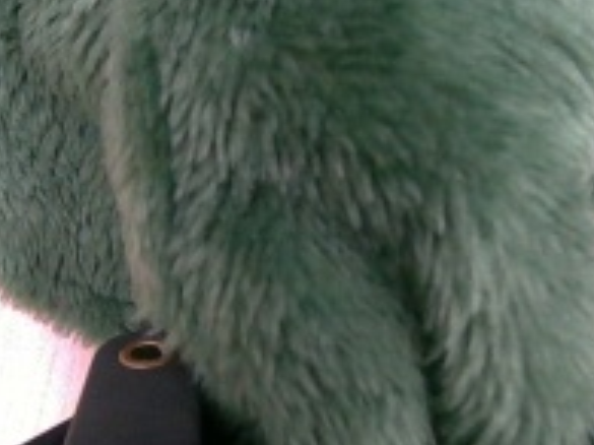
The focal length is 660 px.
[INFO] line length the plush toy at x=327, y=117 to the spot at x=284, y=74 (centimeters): 0.6
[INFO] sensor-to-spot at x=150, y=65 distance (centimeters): 7.2
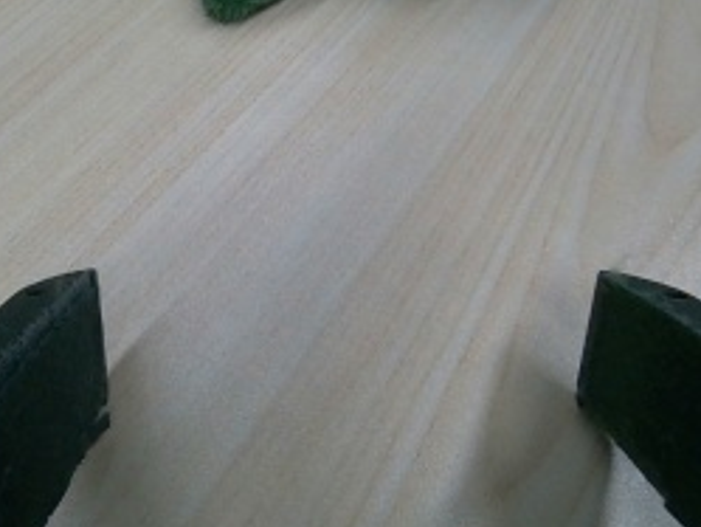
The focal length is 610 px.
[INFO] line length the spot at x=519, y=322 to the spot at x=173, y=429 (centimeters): 6.4
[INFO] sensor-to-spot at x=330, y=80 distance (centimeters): 13.8
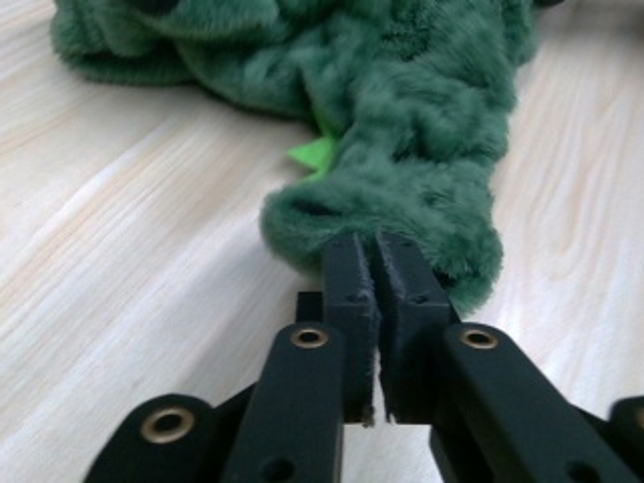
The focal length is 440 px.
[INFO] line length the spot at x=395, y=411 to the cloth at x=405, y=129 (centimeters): 9.8
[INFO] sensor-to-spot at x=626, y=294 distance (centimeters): 16.5
